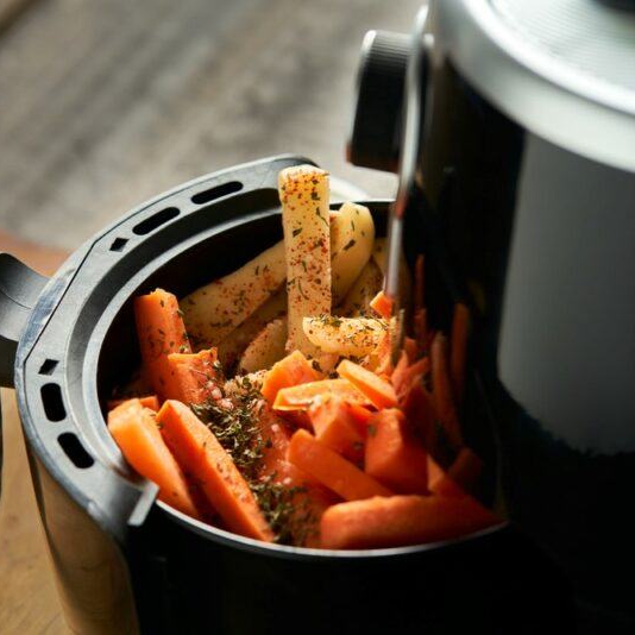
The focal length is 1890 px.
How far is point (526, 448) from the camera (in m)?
0.644
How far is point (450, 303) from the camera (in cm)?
64.8
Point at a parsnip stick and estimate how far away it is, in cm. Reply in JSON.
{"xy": [305, 249], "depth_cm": 75.9}
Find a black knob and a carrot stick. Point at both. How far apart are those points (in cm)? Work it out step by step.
Black knob: at (379, 101), depth ≈ 64.8 cm
Carrot stick: at (402, 521), depth ≈ 67.0 cm
Gap in the image plane ≈ 14.7 cm
Depth gap = 67.0 − 64.8 = 2.2 cm
Total distance = √(gap in the image plane² + depth gap²) = √(14.7² + 2.2²) = 14.9 cm
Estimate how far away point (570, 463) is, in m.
0.638
